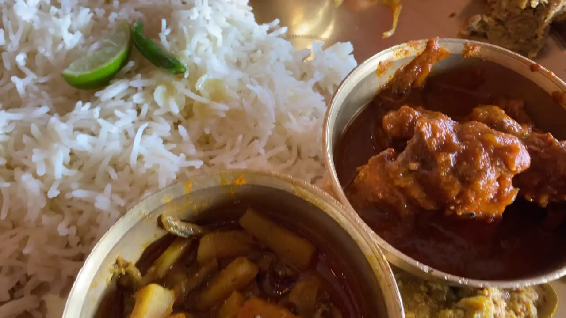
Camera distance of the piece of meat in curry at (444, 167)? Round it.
22 cm
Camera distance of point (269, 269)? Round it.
21 cm
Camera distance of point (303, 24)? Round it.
36 cm
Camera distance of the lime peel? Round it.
28 cm
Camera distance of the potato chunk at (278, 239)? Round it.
21 cm
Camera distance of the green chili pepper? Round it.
28 cm
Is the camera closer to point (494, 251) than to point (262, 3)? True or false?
True
